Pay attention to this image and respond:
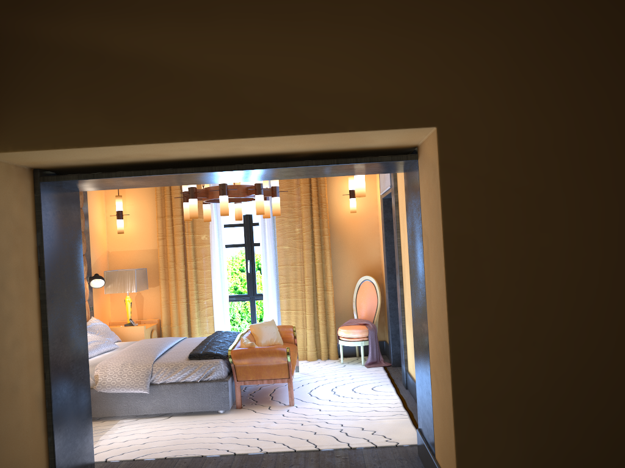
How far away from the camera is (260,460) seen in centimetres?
410

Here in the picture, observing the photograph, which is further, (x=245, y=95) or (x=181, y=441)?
(x=181, y=441)

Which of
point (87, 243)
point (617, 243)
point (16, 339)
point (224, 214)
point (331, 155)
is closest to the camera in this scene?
point (617, 243)

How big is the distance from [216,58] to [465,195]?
5.02 ft

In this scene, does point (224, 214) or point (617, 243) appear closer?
point (617, 243)

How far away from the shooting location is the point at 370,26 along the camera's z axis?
9.59ft

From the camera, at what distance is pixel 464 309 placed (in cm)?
291

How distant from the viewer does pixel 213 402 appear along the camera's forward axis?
5.26 m

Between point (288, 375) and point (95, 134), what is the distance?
327cm

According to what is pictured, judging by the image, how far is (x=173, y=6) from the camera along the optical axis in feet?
9.62

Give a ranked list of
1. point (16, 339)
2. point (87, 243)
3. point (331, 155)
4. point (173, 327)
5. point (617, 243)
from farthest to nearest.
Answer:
1. point (173, 327)
2. point (87, 243)
3. point (331, 155)
4. point (16, 339)
5. point (617, 243)

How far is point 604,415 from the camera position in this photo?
9.53 ft

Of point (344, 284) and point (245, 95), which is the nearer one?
point (245, 95)

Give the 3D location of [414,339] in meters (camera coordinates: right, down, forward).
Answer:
(0.75, 0.70, 4.01)

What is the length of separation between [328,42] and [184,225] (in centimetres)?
511

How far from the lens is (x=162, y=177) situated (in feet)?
11.7

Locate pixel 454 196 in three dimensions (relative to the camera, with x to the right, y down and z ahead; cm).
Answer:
(76, -26, 291)

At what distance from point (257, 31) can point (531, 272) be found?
1.97 m

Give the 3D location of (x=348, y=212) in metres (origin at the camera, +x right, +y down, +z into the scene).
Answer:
(0.51, -0.47, 7.72)

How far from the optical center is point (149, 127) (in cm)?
293

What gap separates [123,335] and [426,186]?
5.15 m

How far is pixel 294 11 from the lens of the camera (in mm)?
2925

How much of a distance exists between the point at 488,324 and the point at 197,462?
2511 millimetres
